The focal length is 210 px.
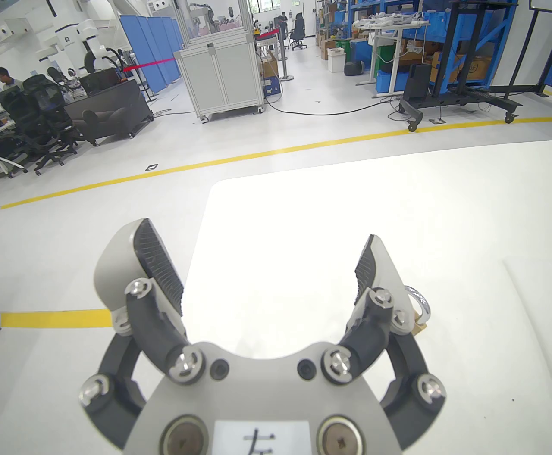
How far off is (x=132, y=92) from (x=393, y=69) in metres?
3.629

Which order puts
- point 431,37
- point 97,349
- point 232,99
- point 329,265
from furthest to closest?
point 232,99 > point 431,37 > point 97,349 > point 329,265

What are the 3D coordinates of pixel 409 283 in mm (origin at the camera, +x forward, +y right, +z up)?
(257, 179, -71)

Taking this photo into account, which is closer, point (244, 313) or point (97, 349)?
point (244, 313)

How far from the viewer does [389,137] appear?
1.779 m

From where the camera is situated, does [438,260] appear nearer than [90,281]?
Yes

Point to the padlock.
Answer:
[418, 306]

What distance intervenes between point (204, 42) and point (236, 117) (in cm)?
86.9

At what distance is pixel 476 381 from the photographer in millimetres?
179

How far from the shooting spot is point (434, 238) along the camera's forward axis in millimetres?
293

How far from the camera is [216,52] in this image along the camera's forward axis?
7.624ft

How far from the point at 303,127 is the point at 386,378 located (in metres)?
2.370

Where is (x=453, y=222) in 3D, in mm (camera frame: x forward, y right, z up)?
(303, 282, 8)

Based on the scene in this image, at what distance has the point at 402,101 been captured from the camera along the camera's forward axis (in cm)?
187.6

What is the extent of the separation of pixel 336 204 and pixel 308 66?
514.2 centimetres

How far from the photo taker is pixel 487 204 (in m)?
0.313

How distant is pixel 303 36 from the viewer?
5530 mm

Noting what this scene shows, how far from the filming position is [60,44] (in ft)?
8.267
